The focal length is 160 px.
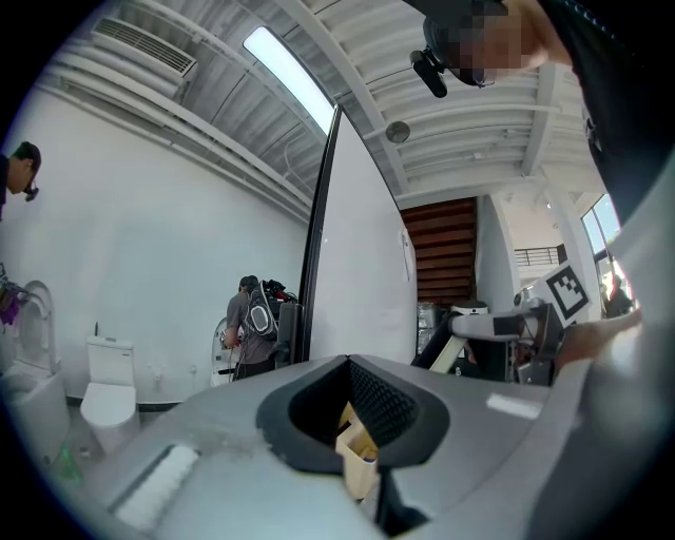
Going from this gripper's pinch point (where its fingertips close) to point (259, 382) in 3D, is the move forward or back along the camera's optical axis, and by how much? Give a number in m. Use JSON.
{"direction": "back", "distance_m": 0.037}

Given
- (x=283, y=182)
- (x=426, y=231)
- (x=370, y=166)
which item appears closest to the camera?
(x=370, y=166)

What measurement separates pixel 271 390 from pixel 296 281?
2.481m

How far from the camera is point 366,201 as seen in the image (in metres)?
0.418

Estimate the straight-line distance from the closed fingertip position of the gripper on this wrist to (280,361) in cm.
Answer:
10.4

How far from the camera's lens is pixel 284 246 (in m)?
2.319

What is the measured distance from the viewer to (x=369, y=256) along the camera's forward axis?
0.401m

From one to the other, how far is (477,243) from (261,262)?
322.3 cm

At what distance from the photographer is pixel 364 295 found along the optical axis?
0.356m

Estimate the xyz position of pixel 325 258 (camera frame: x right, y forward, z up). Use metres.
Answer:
(-0.023, 0.244, 0.019)

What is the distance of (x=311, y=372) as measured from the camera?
84 mm

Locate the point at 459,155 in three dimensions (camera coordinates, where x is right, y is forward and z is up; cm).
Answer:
(130.4, 126.6, 127.2)

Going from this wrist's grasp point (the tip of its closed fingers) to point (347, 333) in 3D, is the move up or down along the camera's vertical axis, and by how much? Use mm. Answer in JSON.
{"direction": "down", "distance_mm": 62}

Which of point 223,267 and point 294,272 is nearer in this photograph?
point 223,267

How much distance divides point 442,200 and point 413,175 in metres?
0.463

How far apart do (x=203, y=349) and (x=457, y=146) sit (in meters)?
3.363

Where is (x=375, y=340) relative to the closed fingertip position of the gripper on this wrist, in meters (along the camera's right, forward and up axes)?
(0.088, 0.293, -0.131)

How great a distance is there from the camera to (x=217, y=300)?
57.46 inches

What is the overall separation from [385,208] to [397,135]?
0.943 meters

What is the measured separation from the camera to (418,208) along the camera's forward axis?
1981 millimetres

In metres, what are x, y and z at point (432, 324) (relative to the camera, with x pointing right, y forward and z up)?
(1.510, 2.310, -0.861)

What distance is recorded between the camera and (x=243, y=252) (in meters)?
1.770

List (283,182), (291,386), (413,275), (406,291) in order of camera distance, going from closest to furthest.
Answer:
(291,386)
(406,291)
(413,275)
(283,182)

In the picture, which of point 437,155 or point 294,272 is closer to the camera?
point 437,155

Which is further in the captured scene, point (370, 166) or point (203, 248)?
point (203, 248)

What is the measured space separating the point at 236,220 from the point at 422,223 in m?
2.517

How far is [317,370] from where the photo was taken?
87 millimetres
